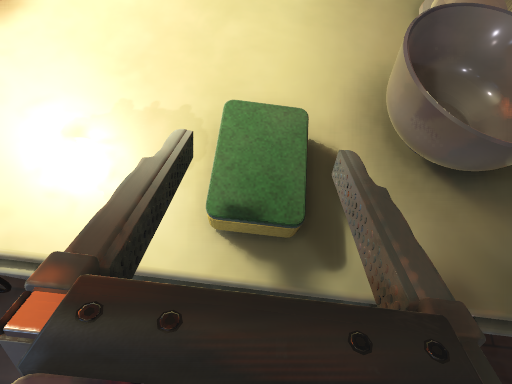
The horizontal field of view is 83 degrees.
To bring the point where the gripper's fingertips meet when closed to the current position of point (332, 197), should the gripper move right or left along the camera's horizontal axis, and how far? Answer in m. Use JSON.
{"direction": "right", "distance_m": 0.055}

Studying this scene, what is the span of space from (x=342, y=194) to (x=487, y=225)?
0.535 feet

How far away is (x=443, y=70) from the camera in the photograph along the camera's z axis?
26.2 centimetres

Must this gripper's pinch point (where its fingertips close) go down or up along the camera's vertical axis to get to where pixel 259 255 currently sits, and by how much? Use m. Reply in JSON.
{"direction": "down", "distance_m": 0.067}

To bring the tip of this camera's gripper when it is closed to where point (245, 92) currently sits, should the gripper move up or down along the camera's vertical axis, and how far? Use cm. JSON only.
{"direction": "up", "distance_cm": 6.8}

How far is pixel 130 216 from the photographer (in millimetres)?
95

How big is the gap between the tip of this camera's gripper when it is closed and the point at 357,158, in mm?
50

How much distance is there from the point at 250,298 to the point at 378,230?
0.063 metres

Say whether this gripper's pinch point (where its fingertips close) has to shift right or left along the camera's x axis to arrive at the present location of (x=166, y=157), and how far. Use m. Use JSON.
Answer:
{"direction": "left", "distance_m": 0.045}

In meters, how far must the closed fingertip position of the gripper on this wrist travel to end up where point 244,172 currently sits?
0.034

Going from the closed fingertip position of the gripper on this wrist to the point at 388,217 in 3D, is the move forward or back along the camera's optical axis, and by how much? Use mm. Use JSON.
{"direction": "back", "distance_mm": 56}

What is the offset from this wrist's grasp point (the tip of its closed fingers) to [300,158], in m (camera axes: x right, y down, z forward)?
(0.026, -0.001, 0.037)

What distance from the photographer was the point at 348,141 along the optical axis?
9.91 inches

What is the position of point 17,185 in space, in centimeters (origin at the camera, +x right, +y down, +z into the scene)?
(-17.5, -0.5, 21.5)

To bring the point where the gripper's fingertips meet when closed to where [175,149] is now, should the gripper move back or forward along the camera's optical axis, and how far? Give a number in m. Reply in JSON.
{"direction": "back", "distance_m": 0.028}

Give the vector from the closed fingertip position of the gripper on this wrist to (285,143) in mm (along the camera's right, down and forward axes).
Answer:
(16, -13, 41)

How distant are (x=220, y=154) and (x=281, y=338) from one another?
0.158 m

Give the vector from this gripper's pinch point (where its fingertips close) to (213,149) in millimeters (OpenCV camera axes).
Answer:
(-40, -13, 72)

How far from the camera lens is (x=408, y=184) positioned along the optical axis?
0.784 ft

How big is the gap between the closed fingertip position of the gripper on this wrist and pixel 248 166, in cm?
3.4
